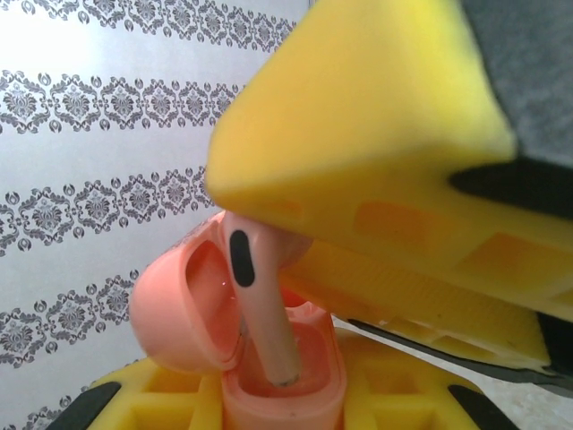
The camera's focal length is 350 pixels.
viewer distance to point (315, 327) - 3.0 in
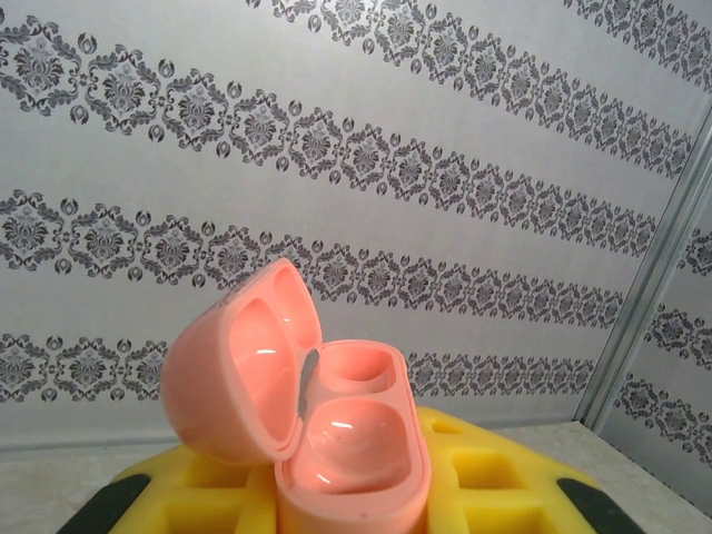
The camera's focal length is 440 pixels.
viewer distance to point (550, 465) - 2.6 in
